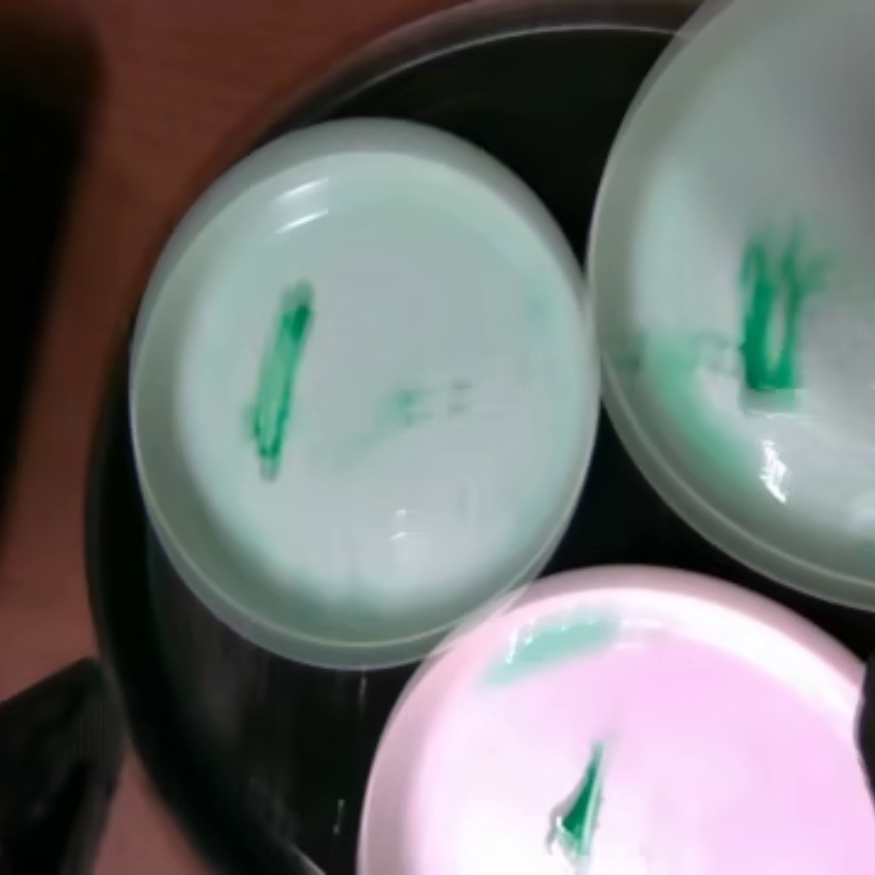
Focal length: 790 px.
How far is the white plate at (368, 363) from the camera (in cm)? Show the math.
Real span ≈ 19.5 cm
Edge pixels: (364, 122), (364, 664)
Span in the image = 664 − 122 = 542 px
Distance = focal length × real span / span in the image = 790 × 19.5 / 542 = 28.4 cm
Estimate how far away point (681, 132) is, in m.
0.239
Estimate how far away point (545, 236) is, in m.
0.256
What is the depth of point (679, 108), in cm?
23.6
